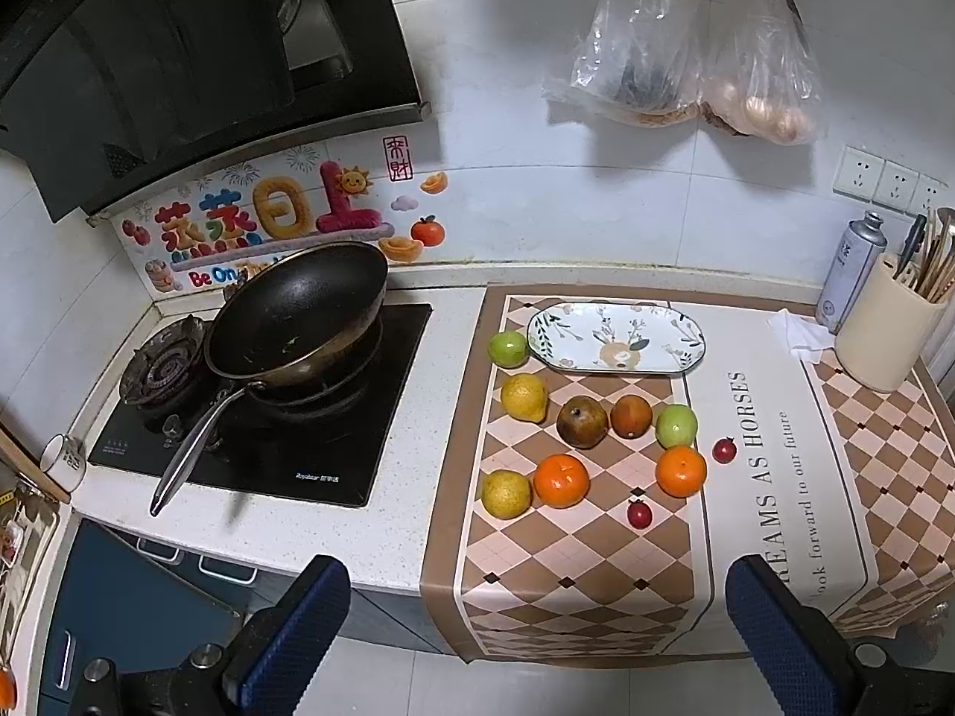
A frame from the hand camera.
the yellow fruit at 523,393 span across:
0.061 m
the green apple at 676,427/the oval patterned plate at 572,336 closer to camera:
the green apple
